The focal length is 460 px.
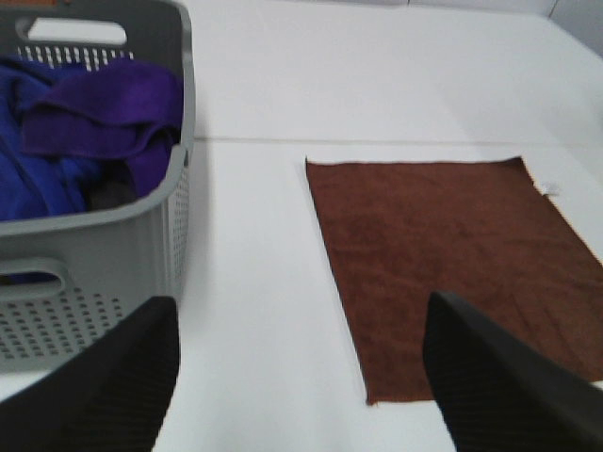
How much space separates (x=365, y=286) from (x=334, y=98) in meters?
0.387

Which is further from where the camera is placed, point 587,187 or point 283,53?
point 283,53

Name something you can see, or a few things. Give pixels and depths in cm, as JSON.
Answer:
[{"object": "towel", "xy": [451, 254], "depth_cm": 54.6}]

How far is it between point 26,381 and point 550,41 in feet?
3.840

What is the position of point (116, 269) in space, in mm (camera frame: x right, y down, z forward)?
(-120, 42, 307)

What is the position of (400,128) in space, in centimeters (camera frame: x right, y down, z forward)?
(15.9, -12.1, 73.3)

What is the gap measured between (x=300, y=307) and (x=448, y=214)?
0.247 meters

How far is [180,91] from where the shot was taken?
49.2 cm

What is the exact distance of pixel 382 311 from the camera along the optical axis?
477 mm

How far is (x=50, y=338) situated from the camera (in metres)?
0.351

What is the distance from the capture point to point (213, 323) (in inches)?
17.51

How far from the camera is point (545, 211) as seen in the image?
24.59 inches

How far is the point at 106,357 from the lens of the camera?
87 mm

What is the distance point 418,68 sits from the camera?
893 mm

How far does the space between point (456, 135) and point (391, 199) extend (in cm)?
21.1

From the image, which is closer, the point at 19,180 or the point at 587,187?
the point at 19,180

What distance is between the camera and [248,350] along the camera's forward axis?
0.429m

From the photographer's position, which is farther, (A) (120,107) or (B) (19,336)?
(A) (120,107)
